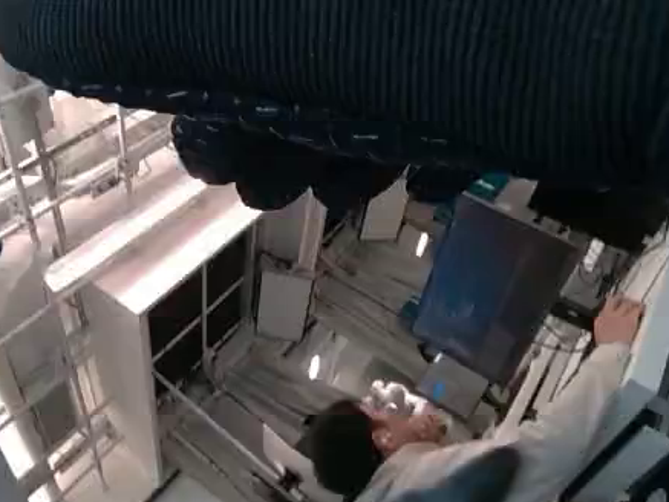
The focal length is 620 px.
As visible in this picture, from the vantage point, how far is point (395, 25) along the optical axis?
0.067 meters

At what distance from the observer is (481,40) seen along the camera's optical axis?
2.53 inches

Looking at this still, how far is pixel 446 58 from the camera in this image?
6.6 cm

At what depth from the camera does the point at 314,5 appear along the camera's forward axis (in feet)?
0.224

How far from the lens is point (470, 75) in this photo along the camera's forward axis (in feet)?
0.215

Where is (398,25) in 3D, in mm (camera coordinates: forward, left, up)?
(67, -7, 24)

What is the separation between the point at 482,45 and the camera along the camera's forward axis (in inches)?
2.53

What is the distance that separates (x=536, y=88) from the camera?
63 mm

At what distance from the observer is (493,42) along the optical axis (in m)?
0.064

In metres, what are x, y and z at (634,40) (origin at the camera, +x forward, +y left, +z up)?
(0.058, -0.027, 0.019)

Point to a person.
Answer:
[562,449]
